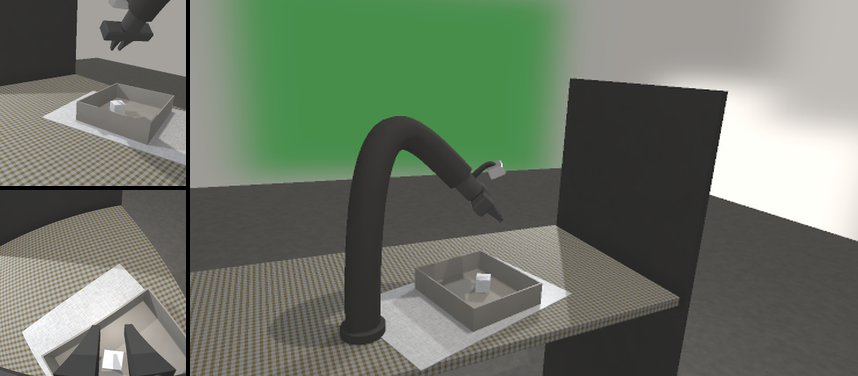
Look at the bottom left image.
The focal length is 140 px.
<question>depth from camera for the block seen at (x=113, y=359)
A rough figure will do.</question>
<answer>approx. 22cm</answer>
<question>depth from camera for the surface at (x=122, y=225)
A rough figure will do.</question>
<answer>approx. 43cm</answer>
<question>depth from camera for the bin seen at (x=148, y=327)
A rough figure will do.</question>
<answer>approx. 28cm</answer>
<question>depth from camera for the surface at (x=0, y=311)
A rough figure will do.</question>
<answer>approx. 34cm</answer>
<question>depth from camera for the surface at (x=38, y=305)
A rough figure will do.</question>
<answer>approx. 33cm</answer>
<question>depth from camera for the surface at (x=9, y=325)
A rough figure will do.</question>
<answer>approx. 31cm</answer>
